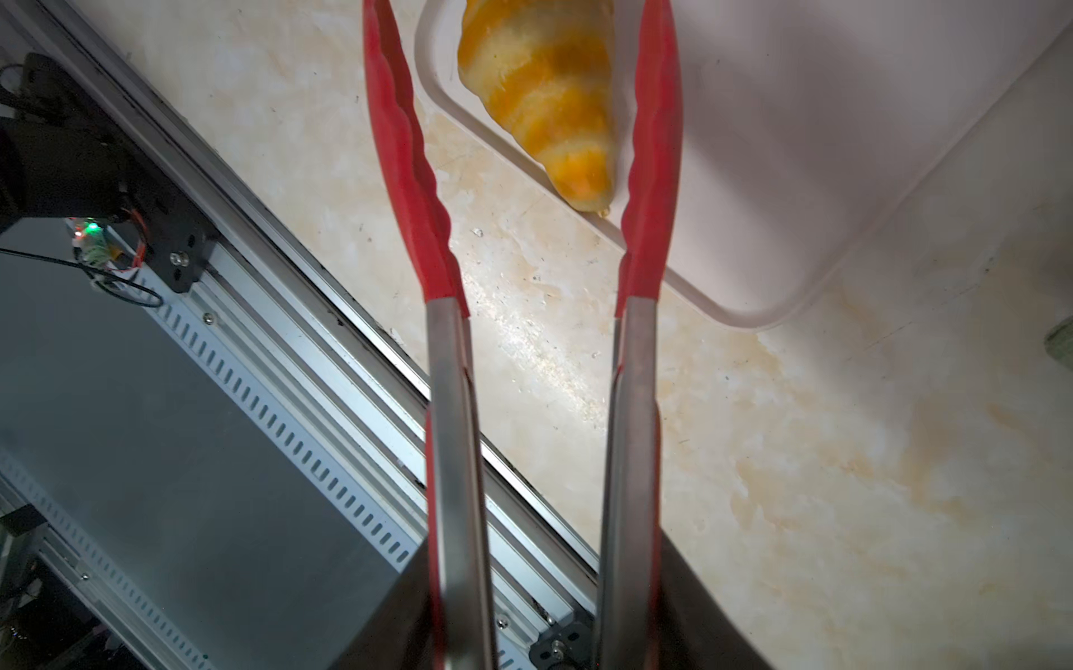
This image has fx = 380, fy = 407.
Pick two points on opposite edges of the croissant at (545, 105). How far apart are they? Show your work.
Real size ≈ 6.6 cm
Edge pixels: (484, 105), (610, 105)
Size in the image = 610 - 484 = 126 px
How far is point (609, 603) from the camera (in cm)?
6.9
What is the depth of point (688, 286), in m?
0.230
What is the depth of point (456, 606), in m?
0.067
